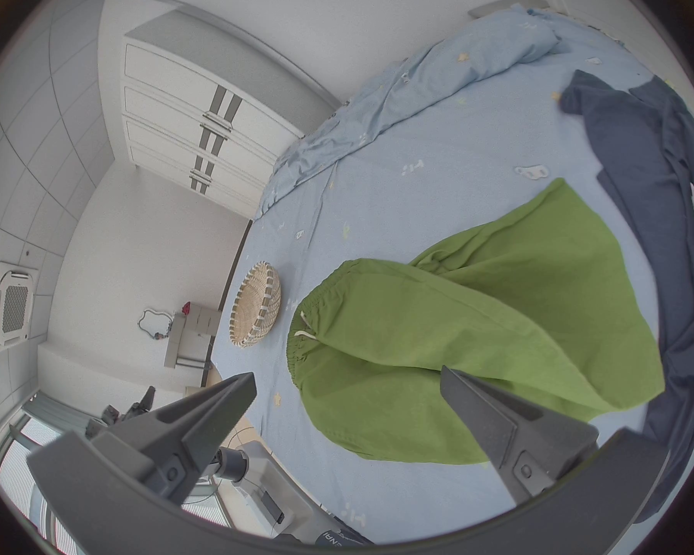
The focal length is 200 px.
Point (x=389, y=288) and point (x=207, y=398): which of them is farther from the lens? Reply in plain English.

In terms of distance to the camera, between point (x=389, y=288) and point (x=207, y=398) the larger belongs to point (x=389, y=288).

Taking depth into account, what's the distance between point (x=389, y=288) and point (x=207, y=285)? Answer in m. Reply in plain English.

As the crow flies, point (x=389, y=288) to point (x=207, y=285) is 3.57 meters.

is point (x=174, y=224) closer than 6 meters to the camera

Yes

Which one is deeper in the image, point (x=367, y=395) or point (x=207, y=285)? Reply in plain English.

When point (x=207, y=285) and point (x=367, y=395) are compared by camera distance, the farther is point (x=207, y=285).

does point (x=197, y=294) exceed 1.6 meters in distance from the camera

Yes

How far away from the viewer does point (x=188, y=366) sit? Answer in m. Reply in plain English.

The range from the camera to point (x=188, y=366) is 2.51 meters.

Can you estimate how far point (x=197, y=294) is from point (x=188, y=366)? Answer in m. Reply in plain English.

Measured point to point, point (x=188, y=366) and point (x=197, y=294) are 1.20 meters apart.

